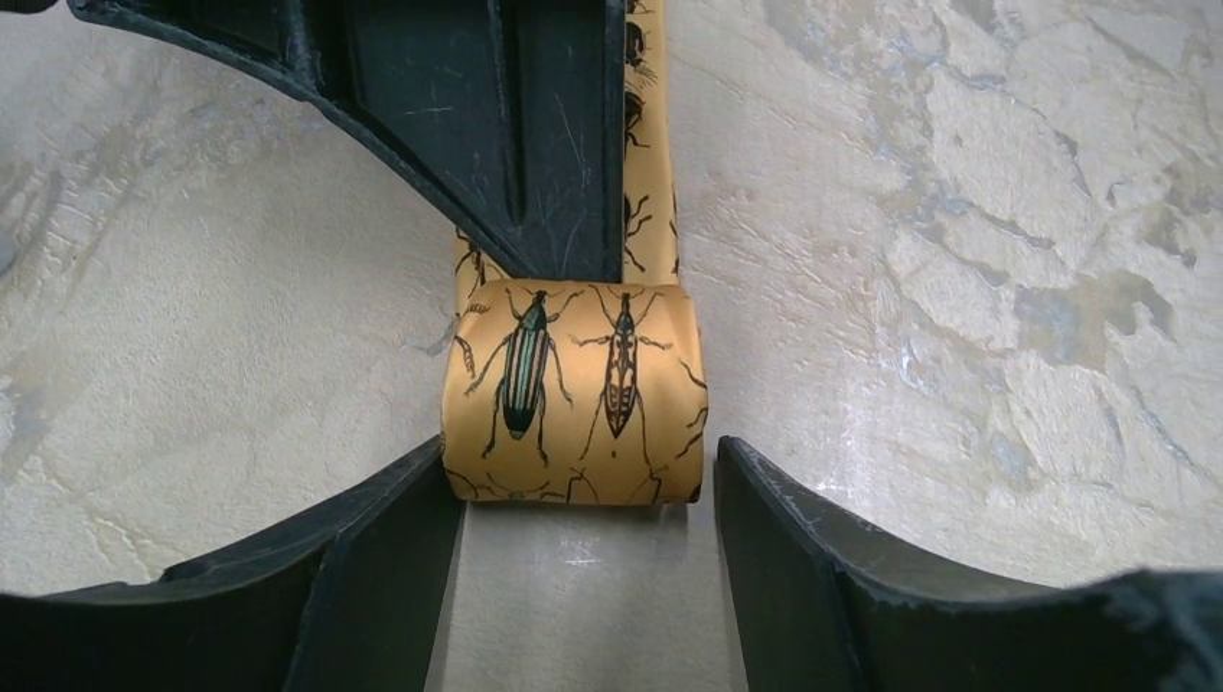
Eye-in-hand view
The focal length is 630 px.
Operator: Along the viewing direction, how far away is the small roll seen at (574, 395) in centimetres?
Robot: approx. 11.8 cm
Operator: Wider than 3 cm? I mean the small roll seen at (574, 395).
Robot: yep
